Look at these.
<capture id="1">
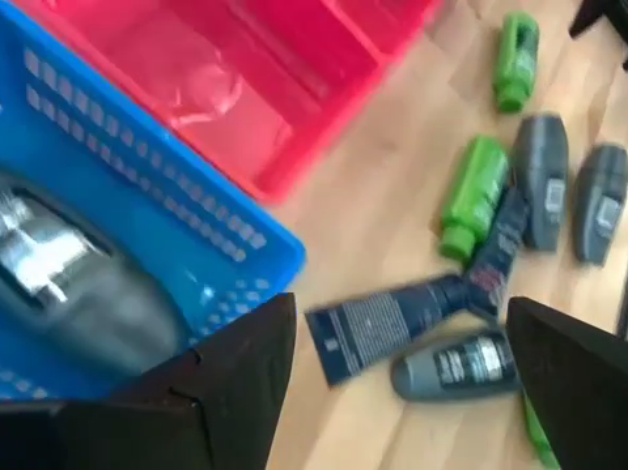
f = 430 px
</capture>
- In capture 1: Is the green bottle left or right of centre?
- Right.
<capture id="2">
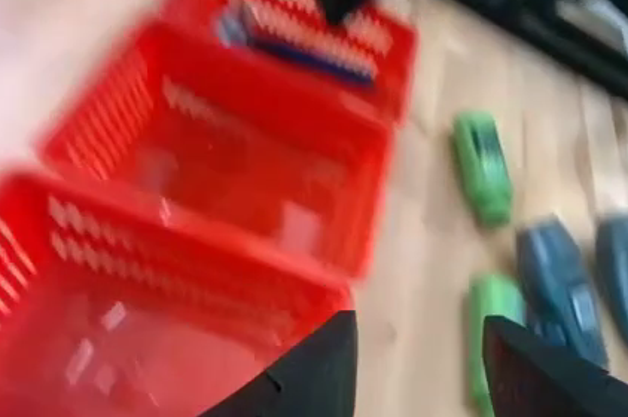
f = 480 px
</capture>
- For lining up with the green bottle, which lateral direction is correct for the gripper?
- Right.
